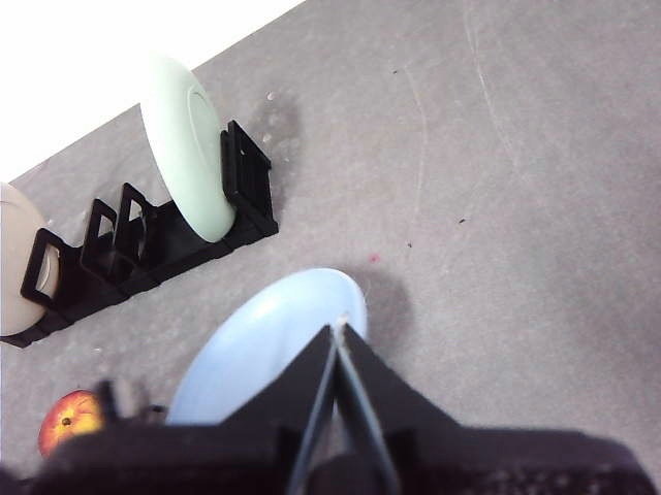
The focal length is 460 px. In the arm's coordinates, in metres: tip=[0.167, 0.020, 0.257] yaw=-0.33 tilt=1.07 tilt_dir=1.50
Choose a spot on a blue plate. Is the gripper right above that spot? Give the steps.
Blue plate: at (259, 352)
Where the gripper would land: (486, 487)
Error right in the image ≈ -0.166 m
Error up in the image ≈ 0.109 m
Image right, in the arm's axes = (cos(yaw), sin(yaw)) = (cos(-0.33), sin(-0.33)) = (0.946, -0.324)
Image up, in the arm's axes = (-sin(yaw), cos(yaw)) = (0.324, 0.946)
Move = error right × image right + error up × image up = -0.166 × (0.946, -0.324) + 0.109 × (0.324, 0.946) = (-0.122, 0.157) m
New position = tip + move = (0.167, 0.020) + (-0.122, 0.157) = (0.045, 0.177) m
Distance to move = √((-0.122)² + 0.157²) = 0.199 m
Lined up (within 0.02 m)? 0.199 ≥ 0.02, so no
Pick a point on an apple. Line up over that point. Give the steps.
Apple: at (65, 421)
Where the gripper would land: (486, 487)
Error right in the image ≈ -0.361 m
Error up in the image ≈ 0.068 m
Image right, in the arm's axes = (cos(yaw), sin(yaw)) = (cos(-0.33), sin(-0.33)) = (0.946, -0.324)
Image up, in the arm's axes = (-sin(yaw), cos(yaw)) = (0.324, 0.946)
Move = error right × image right + error up × image up = -0.361 × (0.946, -0.324) + 0.068 × (0.324, 0.946) = (-0.319, 0.181) m
New position = tip + move = (0.167, 0.020) + (-0.319, 0.181) = (-0.152, 0.201) m
Distance to move = √((-0.319)² + 0.181²) = 0.367 m
Lined up before moving (within 0.02 m)? 0.367 ≥ 0.02, so no
